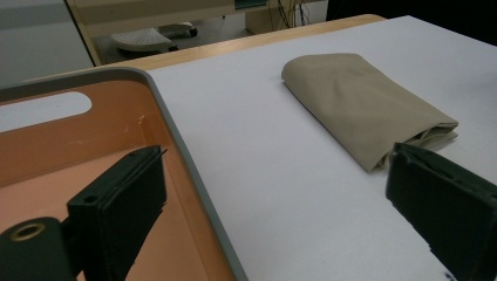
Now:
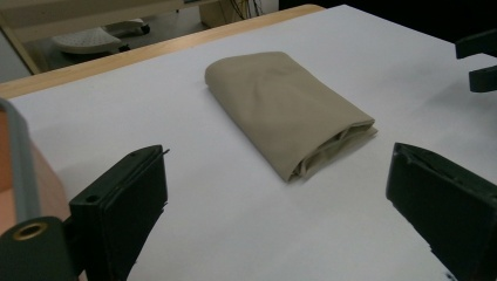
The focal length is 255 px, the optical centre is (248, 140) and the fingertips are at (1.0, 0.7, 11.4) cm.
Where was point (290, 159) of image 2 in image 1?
[374, 152]
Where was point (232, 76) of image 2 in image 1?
[312, 72]
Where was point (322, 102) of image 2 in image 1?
[403, 102]
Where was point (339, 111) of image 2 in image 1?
[422, 112]
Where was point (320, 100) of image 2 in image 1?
[400, 100]
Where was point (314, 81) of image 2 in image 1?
[391, 83]
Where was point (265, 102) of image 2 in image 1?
[346, 98]
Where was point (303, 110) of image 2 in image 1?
[385, 108]
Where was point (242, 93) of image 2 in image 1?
[322, 88]
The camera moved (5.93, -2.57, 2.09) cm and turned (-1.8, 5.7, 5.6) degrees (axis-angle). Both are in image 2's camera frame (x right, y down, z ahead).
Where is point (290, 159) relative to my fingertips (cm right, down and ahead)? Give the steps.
Match in image 1: (374, 152)
Lens distortion: small
Corrected for the turn = (374, 152) rotated by (1.8, -5.7, -5.6) degrees = (344, 133)
Parallax in x = 344 - 290 = 54 px
Pixels from centre = 344 - 248 = 96 px
Depth = (focal length * move right - pixels from centre * move ahead) / parallax = (255 * 5.93 - 96 * 2.09) / 54 = (1512.15 - 200.64) / 54 = 1311.51 / 54 = 24.3 cm
Right of the camera = (x - centre x) * depth / focal length = (290 - 248) * 24.3 / 255 = 4.0 cm
Down from the camera = (y - centre y) * depth / focal length = (159 - 140) * 24.3 / 255 = 1.8 cm
From the fingertips = (right, down, depth) - fingertips = (4.0, 1.8, 24.3) - (1.0, 0.7, 11.4) = (3.0, 1.1, 12.9) cm
Between the fingers? no
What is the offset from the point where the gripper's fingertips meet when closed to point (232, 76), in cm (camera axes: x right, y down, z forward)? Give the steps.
Match in image 1: (312, 72)
Lens distortion: small
Corrected for the turn = (312, 72) rotated by (1.8, -5.7, -5.6) degrees = (279, 60)
Parallax in x = 279 - 232 = 47 px
Pixels from centre = 279 - 248 = 31 px
Depth = (focal length * move right - pixels from centre * move ahead) / parallax = (255 * 5.93 - 31 * 2.09) / 47 = (1512.15 - 64.79) / 47 = 1447.36 / 47 = 30.8 cm
Right of the camera = (x - centre x) * depth / focal length = (232 - 248) * 30.8 / 255 = -1.9 cm
Down from the camera = (y - centre y) * depth / focal length = (76 - 140) * 30.8 / 255 = -7.7 cm
From the fingertips = (right, down, depth) - fingertips = (-1.9, -7.7, 30.8) - (1.0, 0.7, 11.4) = (-2.9, -8.4, 19.4) cm
Between the fingers? no
